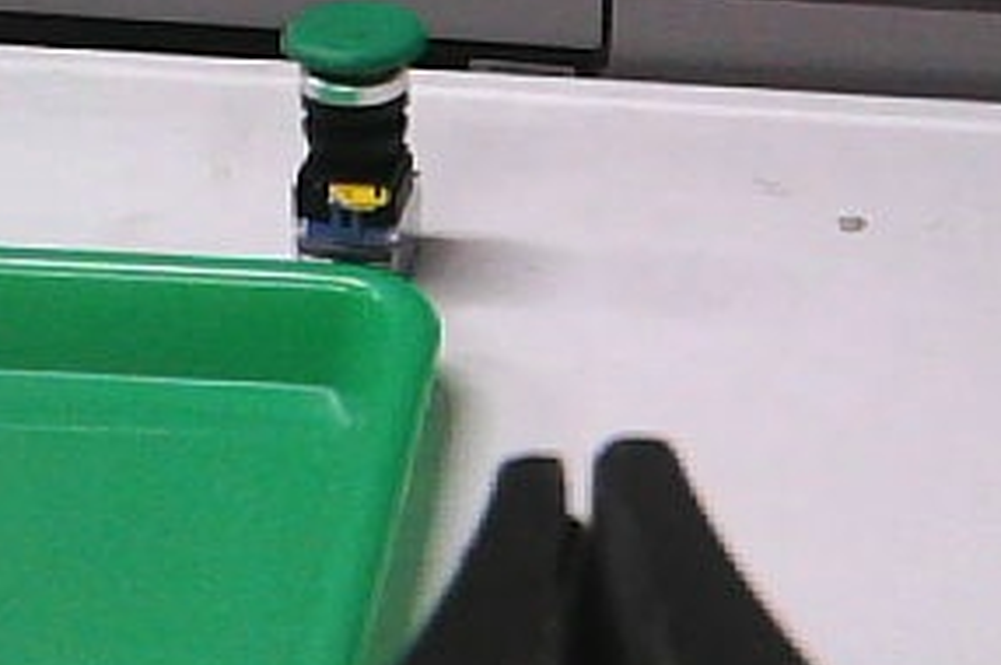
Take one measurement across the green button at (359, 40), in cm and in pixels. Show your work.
Actual size ≈ 3.7 cm
Opposite edges: (285, 40), (425, 40)
Size in the image = 425 - 285 = 140 px
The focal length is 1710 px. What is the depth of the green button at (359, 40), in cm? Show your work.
Distance = focal length · actual size / size in the image = 1710 · 3.7 / 140 = 45.2 cm
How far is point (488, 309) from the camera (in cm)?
48.4
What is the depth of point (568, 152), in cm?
57.0
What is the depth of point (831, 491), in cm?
41.7
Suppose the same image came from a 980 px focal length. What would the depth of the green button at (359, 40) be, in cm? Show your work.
Distance = focal length · actual size / size in the image = 980 · 3.7 / 140 = 25.9 cm
